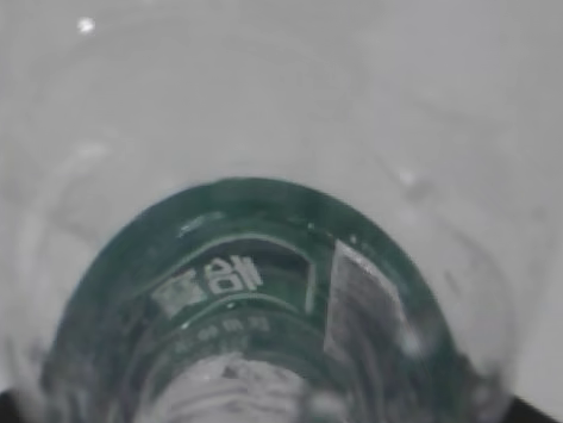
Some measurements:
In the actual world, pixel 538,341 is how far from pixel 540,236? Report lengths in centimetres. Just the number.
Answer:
9.6
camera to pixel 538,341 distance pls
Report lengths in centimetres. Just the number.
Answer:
49.3
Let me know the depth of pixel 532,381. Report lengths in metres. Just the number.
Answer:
0.509
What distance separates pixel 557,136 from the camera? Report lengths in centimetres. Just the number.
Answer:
42.9
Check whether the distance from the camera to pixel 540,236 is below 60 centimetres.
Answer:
Yep
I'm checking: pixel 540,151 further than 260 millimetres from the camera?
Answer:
Yep
